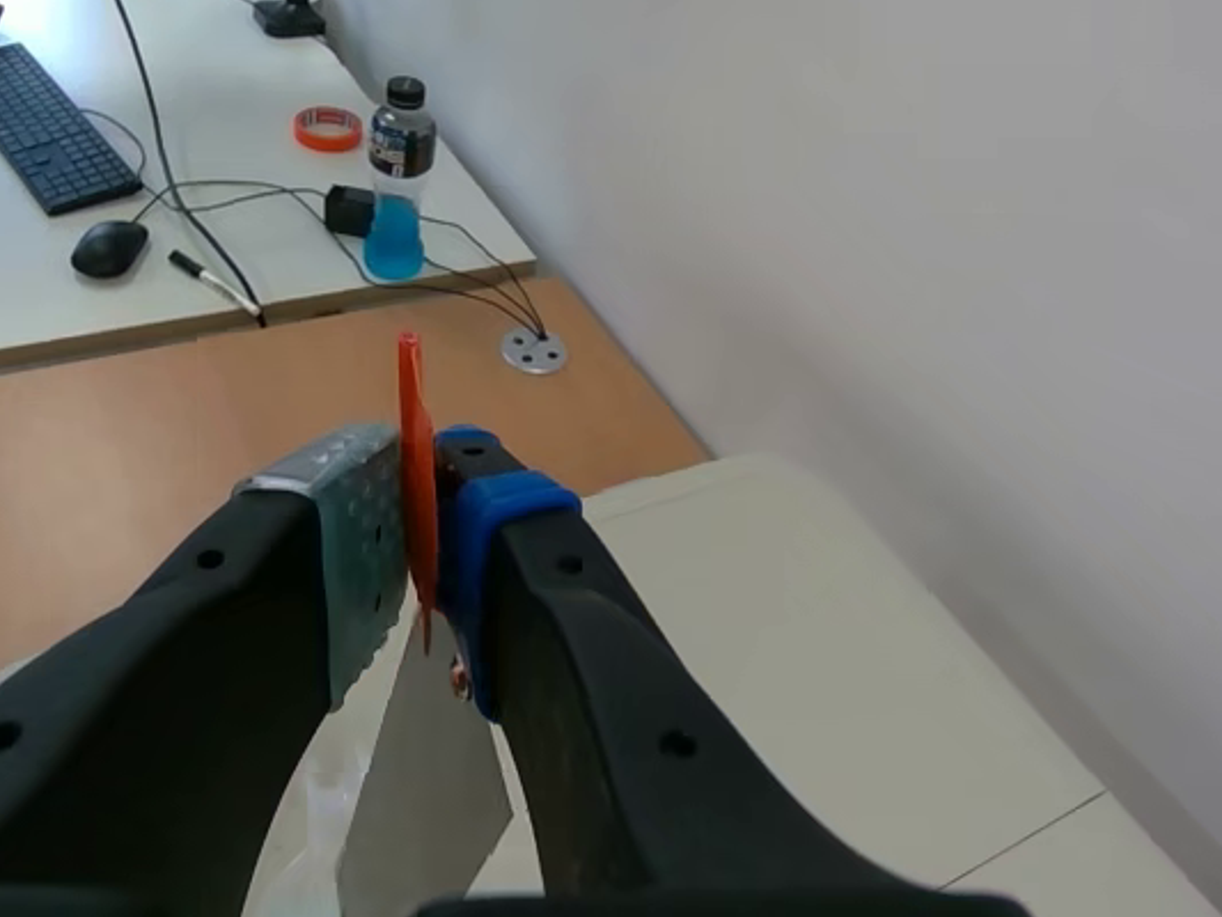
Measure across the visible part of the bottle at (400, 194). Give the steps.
Real size ≈ 23.1 cm
Endpoints: (397, 279), (406, 77)
Apparent size = √((406 − 397)² + (279 − 77)²) = 202 px
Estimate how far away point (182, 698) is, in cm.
7.7
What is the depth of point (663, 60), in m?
0.826
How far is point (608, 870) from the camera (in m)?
0.063
